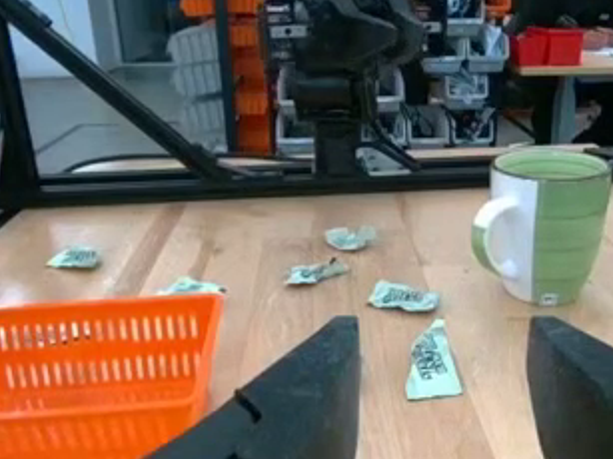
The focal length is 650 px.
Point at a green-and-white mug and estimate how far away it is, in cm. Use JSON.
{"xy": [542, 218], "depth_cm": 45.4}
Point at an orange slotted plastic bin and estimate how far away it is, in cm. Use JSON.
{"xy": [58, 386], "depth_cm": 39.2}
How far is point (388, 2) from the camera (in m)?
0.56
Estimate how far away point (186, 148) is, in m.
0.73
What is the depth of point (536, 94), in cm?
240.3
